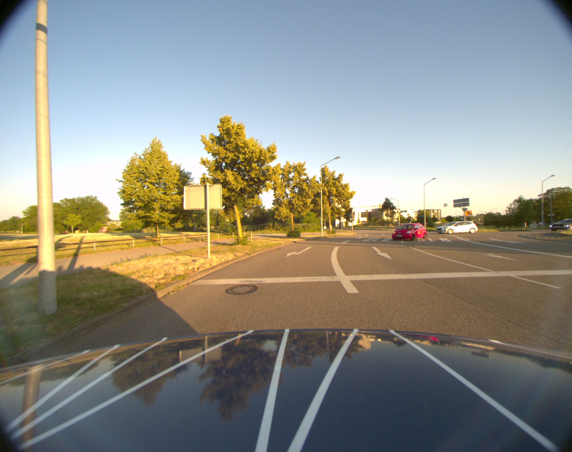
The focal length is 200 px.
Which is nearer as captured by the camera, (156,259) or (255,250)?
(156,259)

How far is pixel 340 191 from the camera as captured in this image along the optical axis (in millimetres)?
29822

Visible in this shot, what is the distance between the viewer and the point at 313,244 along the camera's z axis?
54.9 ft

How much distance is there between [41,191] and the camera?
351 cm

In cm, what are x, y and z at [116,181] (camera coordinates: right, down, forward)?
(-1395, -364, 1686)

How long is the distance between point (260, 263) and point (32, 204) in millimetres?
6838

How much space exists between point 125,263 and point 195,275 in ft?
13.7

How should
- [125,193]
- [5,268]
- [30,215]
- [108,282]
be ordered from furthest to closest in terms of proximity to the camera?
[125,193] > [5,268] > [108,282] > [30,215]

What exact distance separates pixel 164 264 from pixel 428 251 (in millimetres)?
12777

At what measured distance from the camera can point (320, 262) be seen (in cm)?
838

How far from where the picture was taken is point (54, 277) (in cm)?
712

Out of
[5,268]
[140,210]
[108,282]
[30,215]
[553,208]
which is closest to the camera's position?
[30,215]

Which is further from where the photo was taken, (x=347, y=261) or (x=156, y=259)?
(x=156, y=259)

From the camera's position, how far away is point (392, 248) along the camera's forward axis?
1207 cm

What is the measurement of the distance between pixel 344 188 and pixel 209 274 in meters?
27.3

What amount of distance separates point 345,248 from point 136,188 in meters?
16.9

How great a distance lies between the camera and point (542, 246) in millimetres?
10743

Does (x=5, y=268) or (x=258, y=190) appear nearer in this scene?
(x=5, y=268)

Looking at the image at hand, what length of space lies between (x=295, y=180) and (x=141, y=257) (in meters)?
15.9

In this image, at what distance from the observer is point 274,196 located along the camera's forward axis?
21.7m

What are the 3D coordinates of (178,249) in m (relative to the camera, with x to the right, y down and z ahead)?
(-7.53, 1.67, 14.32)

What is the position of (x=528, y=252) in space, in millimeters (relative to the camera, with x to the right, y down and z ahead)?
(10886, 1186, 9001)

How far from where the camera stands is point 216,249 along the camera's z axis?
1468 cm
